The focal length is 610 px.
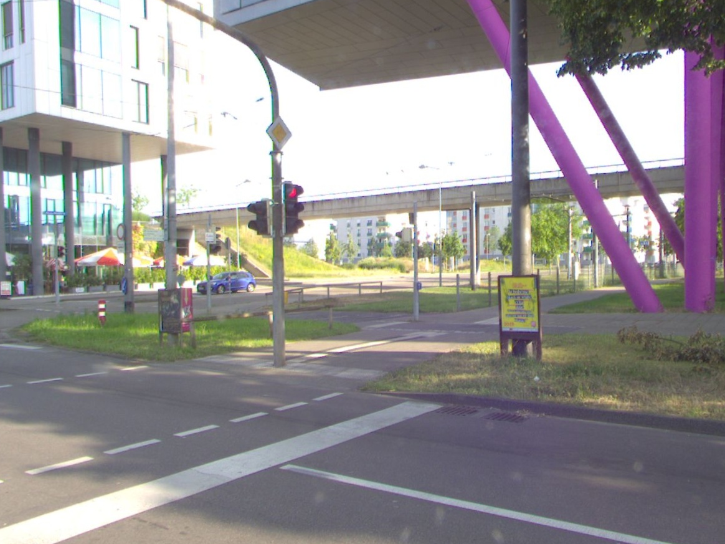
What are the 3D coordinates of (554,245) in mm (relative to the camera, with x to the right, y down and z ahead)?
(18680, -2512, 58243)

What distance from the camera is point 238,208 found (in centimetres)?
5910

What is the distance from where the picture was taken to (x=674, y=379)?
7.89 meters

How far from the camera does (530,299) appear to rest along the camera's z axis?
959cm

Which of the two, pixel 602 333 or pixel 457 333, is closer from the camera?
pixel 602 333

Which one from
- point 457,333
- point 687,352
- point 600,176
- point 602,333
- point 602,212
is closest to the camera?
point 687,352

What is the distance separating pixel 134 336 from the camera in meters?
14.5

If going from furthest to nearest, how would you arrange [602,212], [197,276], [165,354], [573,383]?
[197,276]
[602,212]
[165,354]
[573,383]

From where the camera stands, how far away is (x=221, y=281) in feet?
137

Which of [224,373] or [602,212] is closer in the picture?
[224,373]

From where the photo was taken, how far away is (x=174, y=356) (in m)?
11.5

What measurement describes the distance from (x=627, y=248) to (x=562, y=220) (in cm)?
4351

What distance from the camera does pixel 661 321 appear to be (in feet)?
51.7

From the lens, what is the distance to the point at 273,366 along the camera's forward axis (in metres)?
10.3

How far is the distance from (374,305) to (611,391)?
65.4ft

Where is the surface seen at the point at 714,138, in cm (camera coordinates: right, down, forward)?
(1139, -415, 1901)

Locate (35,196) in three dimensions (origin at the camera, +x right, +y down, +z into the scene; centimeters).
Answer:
(-2131, -474, 4194)

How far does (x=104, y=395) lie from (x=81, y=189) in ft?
162

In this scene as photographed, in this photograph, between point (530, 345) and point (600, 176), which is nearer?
point (530, 345)

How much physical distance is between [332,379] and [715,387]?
17.0 feet

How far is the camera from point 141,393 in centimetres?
832

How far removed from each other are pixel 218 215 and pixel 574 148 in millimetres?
46394

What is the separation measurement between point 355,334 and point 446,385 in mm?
6586
